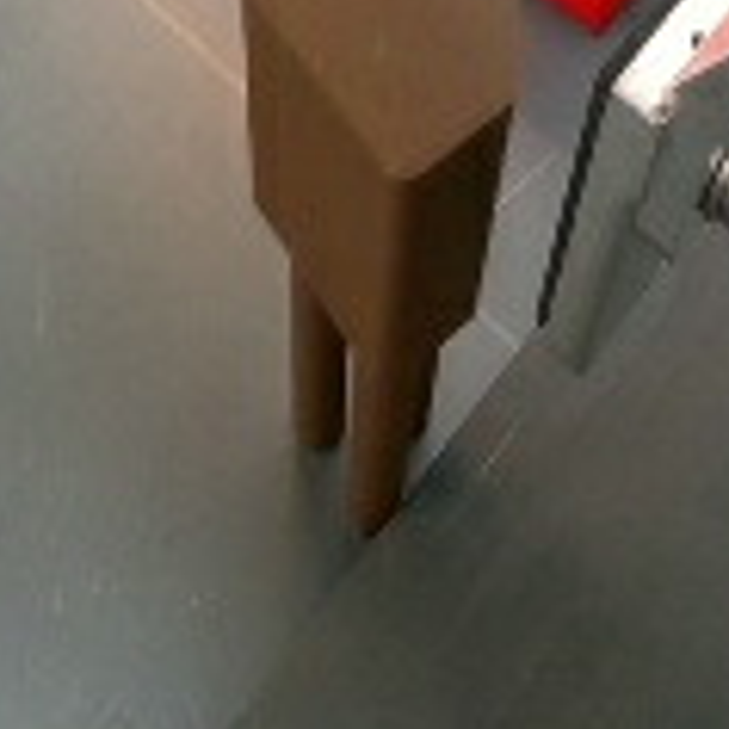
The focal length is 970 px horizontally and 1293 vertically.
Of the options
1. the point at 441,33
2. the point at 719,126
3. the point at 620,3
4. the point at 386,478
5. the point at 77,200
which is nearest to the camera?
the point at 719,126

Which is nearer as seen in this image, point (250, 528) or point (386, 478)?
point (386, 478)

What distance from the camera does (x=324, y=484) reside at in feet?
0.72

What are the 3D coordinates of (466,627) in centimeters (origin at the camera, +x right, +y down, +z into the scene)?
(1.7, 3.3, 16.7)

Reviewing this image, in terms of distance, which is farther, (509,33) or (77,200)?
(77,200)

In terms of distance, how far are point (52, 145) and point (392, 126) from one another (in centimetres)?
15.7

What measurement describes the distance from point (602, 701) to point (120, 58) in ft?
0.63

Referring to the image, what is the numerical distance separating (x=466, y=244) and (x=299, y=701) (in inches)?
2.95

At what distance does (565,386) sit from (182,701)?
0.09 meters

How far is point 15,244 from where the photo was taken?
0.24 metres

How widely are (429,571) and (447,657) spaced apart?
0.02 metres

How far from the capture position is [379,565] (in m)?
0.20

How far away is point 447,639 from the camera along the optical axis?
168 millimetres

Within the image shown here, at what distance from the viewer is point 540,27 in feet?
0.92

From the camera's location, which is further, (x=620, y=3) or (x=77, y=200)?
(x=620, y=3)

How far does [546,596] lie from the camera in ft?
0.53

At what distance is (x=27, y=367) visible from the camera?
0.744 feet

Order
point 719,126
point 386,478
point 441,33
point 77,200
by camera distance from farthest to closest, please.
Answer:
1. point 77,200
2. point 386,478
3. point 441,33
4. point 719,126

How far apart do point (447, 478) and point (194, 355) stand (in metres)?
0.07

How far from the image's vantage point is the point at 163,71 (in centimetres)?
26.6

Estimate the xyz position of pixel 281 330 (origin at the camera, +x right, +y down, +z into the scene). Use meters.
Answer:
(-0.020, -0.006, 0.235)

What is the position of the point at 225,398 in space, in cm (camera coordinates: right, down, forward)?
(-3.3, 0.6, 22.6)

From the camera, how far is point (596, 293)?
12.8 centimetres
